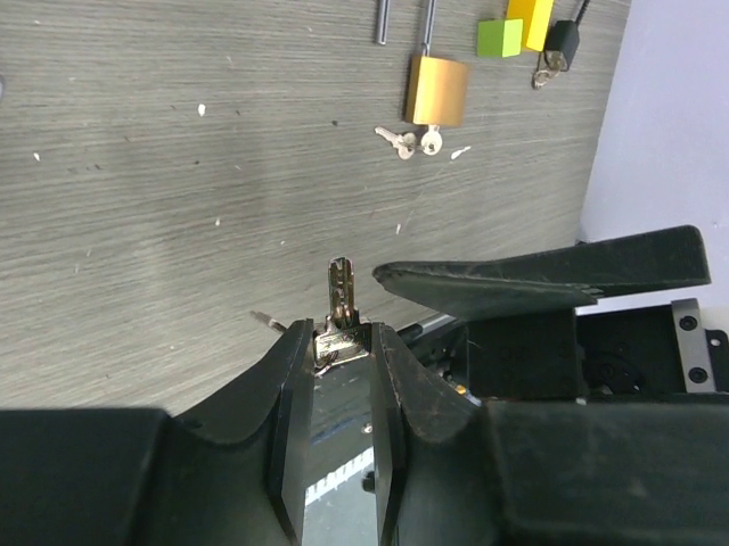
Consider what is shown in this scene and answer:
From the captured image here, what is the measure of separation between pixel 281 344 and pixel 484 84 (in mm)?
360

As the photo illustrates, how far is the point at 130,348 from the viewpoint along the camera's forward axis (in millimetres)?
266

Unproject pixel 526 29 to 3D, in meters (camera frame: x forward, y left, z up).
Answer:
(0.391, -0.128, 0.193)

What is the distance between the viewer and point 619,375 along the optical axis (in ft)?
0.674

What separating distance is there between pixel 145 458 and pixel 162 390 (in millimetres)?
276

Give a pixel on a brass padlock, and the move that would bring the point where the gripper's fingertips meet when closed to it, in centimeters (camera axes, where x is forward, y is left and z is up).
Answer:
[437,90], offset (20.4, -6.1, 14.9)

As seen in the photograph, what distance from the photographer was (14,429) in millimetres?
32

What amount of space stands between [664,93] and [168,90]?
0.580 metres

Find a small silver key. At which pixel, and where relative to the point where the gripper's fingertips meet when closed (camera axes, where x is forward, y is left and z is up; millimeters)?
(341,298), offset (-3, -1, 11)

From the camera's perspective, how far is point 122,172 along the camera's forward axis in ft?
0.768

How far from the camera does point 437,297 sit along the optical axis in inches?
7.80

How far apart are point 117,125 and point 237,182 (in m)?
0.071

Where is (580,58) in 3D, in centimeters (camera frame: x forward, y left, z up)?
(50.9, -22.1, 22.0)

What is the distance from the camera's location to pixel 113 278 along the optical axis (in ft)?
0.809

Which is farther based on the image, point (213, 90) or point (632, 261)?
point (213, 90)

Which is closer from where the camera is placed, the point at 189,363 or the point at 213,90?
the point at 213,90

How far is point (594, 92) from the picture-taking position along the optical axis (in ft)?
1.819

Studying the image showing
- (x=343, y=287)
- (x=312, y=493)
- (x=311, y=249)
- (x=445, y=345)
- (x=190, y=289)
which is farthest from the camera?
(x=445, y=345)

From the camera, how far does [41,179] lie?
0.690 ft
